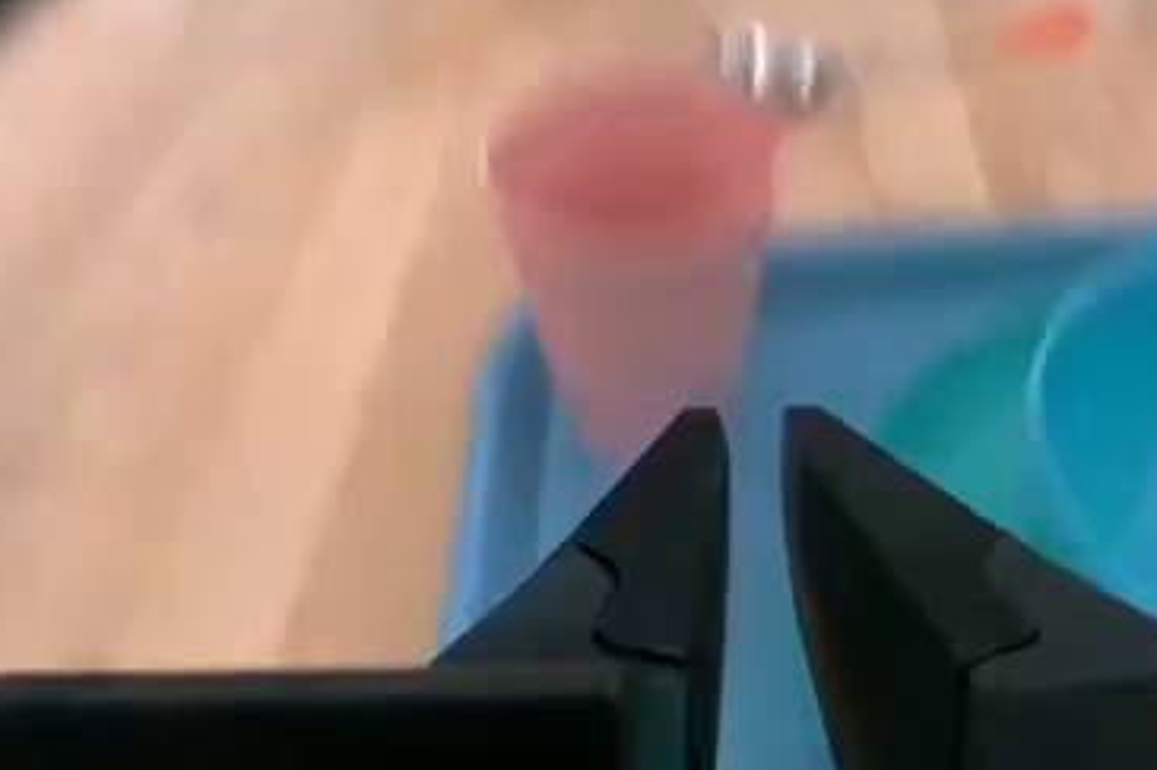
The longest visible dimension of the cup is 10.2 centimeters.
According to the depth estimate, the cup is 25.2 centimeters from the camera.
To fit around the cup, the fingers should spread 6.7 centimeters.
